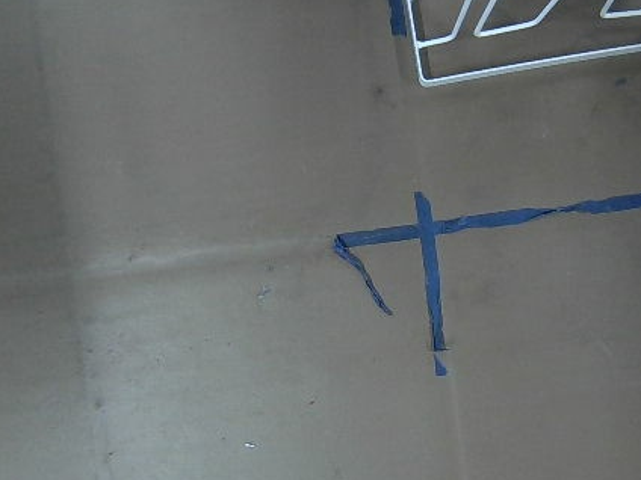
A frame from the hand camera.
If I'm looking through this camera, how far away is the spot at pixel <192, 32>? Its depth is about 50 centimeters.
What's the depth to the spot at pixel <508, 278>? Around 48 centimeters.
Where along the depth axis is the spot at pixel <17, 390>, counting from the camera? Roughly 51 centimeters from the viewpoint.
